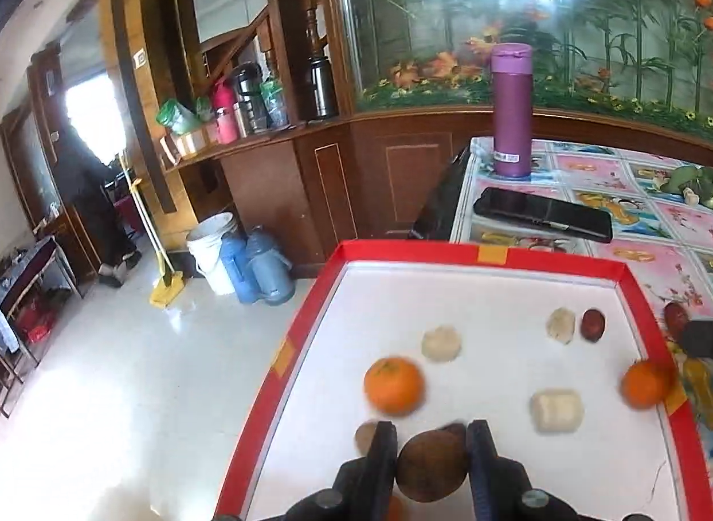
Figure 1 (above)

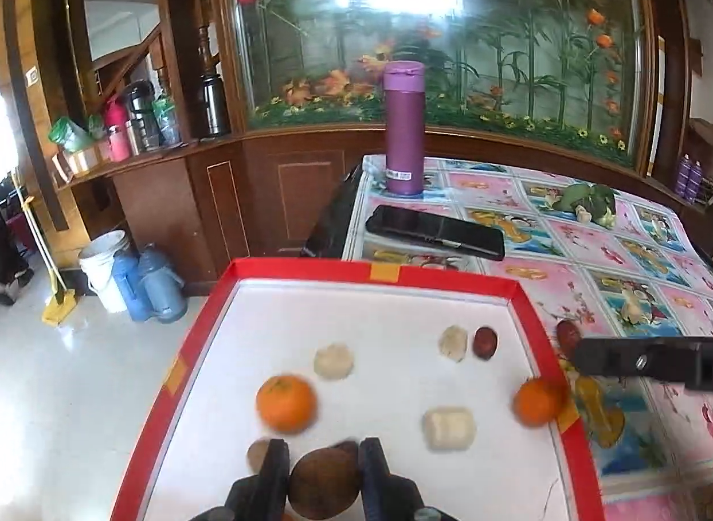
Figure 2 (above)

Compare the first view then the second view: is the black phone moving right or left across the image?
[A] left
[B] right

A

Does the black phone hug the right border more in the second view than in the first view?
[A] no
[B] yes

A

